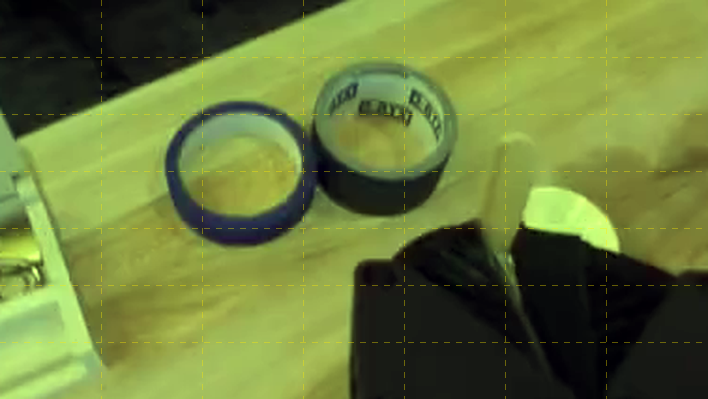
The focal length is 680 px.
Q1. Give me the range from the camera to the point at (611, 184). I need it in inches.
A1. Approximately 19.3 inches.

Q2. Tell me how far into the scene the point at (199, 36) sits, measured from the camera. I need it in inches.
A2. Looks like 64.8 inches.

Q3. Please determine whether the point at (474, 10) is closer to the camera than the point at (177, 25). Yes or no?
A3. Yes.

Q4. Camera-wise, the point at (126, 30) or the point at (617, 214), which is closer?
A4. The point at (617, 214) is closer.

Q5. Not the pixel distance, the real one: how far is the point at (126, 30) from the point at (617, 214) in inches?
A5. Roughly 55.9 inches.

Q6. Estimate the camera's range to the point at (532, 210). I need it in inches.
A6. About 18.2 inches.

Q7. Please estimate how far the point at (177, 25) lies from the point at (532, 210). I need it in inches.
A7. It's about 54.4 inches.

